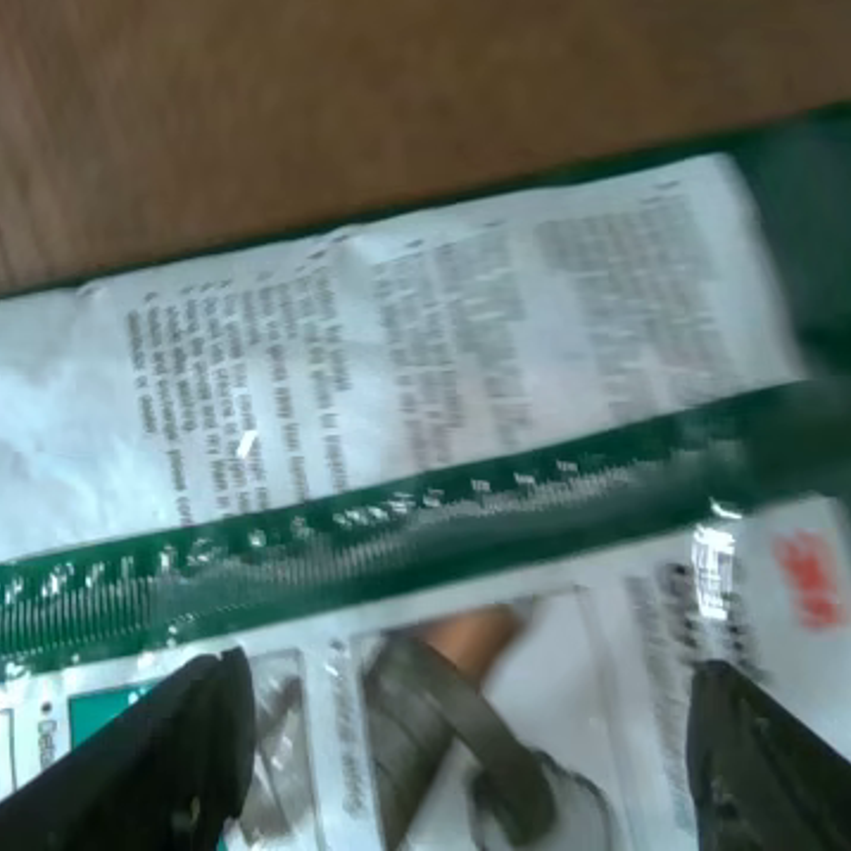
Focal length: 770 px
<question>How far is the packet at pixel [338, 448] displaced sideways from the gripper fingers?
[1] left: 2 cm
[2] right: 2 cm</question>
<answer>[1] left: 2 cm</answer>
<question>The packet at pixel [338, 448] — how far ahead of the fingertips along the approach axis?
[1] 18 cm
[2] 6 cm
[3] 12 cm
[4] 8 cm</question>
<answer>[2] 6 cm</answer>
